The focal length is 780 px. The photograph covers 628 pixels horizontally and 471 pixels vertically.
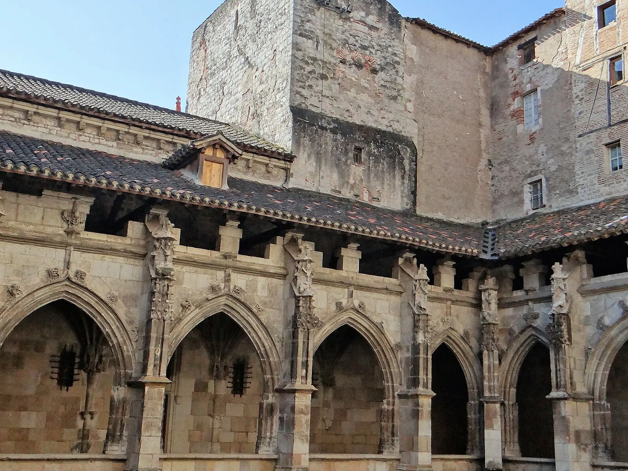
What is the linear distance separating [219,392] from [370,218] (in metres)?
6.00

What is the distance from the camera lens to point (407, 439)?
18.7 m

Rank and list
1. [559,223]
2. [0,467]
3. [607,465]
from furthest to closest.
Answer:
1. [559,223]
2. [607,465]
3. [0,467]

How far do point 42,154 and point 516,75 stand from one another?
55.5ft

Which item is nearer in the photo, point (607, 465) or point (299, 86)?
point (607, 465)

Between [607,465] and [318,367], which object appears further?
[318,367]

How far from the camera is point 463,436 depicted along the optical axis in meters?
22.5

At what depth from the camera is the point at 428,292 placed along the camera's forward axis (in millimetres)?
19523

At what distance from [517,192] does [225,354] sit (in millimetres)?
11799

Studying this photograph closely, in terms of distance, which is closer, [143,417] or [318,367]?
[143,417]

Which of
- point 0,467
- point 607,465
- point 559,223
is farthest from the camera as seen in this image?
point 559,223

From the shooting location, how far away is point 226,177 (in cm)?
1955

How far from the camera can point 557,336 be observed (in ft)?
59.1

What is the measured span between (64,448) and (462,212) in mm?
14825

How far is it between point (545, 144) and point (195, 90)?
13884 millimetres

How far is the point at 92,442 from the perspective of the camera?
17759mm

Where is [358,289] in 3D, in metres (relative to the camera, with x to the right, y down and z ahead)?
(1.08, 1.31, 19.04)

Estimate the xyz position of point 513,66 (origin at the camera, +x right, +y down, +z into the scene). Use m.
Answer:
(7.03, -5.94, 27.23)

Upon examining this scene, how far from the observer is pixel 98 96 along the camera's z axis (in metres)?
22.9

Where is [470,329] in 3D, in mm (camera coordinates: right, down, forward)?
(4119, 2469, 20517)

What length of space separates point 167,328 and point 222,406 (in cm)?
459

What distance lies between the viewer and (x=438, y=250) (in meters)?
19.2

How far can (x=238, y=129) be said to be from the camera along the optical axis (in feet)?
83.1
